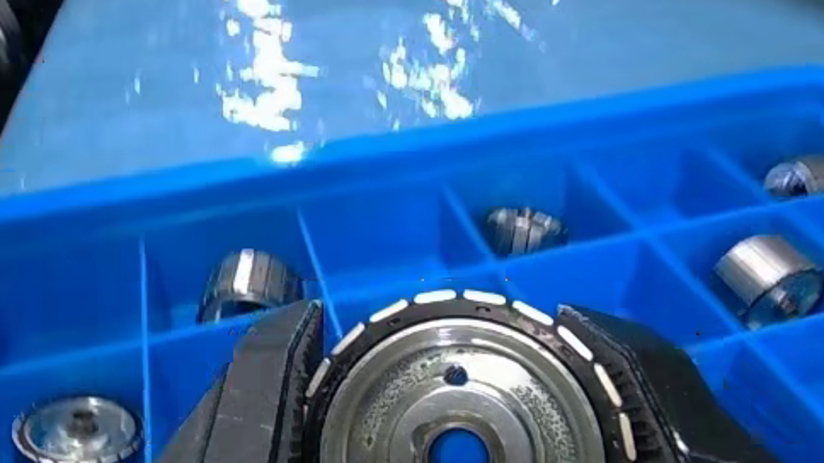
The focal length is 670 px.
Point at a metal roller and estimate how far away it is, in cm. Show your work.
Pixel: (775, 286)
Edges: (732, 301), (805, 258)
Apparent size = √((805 − 732)² + (301 − 258)²) = 85 px
Actual size ≈ 2.6 cm
Depth = focal length × actual size / apparent size = 670 × 2.6 / 85 = 20.5 cm
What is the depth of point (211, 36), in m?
0.46
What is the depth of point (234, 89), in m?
0.40
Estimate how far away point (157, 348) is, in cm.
18.6
